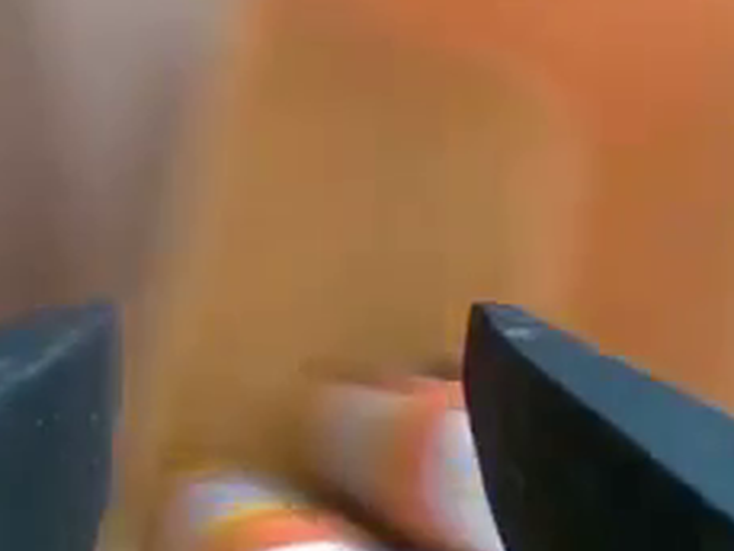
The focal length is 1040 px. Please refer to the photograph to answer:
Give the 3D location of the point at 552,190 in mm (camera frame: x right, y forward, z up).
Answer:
(54, 321, 26)

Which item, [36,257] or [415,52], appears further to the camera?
[415,52]

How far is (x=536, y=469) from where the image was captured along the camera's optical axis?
9.3 cm

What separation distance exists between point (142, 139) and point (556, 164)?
0.411 ft

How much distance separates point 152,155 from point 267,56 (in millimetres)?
43

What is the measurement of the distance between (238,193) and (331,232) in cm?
2.9

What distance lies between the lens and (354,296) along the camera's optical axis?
29.4cm

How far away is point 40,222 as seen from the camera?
26.1cm

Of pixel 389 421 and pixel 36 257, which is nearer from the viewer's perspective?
pixel 389 421

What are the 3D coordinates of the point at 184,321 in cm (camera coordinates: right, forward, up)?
(-4.8, 27.2, -1.2)

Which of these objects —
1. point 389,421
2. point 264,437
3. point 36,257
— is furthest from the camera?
point 264,437

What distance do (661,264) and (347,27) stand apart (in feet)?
0.348

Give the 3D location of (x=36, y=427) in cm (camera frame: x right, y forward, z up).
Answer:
(-2.5, 7.7, -1.2)

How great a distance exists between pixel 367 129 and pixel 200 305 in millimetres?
69

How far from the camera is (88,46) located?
10.49 inches

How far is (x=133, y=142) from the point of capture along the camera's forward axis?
0.890 feet

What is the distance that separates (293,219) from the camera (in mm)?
288

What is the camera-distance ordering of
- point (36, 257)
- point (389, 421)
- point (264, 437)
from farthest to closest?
1. point (264, 437)
2. point (36, 257)
3. point (389, 421)

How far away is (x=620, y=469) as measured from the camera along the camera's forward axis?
0.080 m

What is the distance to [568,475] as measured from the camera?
0.289 feet

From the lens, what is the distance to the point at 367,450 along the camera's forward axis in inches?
9.23

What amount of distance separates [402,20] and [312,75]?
3.3 cm

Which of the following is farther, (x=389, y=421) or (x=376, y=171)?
(x=376, y=171)
